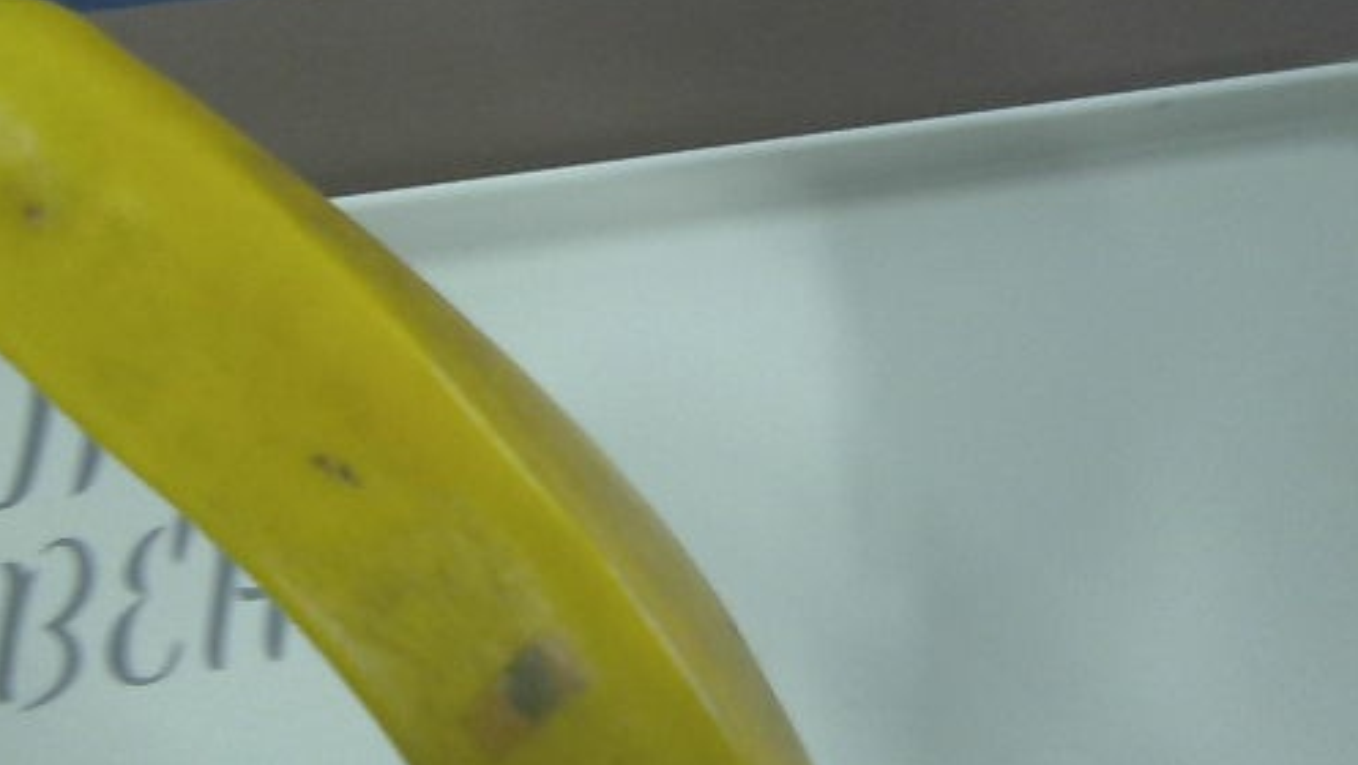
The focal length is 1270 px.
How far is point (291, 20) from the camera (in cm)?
25.6
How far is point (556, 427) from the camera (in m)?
0.114
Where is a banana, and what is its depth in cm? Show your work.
Location: (594, 733)
Opposite edges: (248, 570), (493, 348)
Size in the image = √((493 - 248)² + (570 - 348)²) = 331 px
Physical size ≈ 2.8 cm
Distance = focal length · physical size / size in the image = 1270 · 2.8 / 331 = 10.7 cm
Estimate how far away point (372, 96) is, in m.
0.255
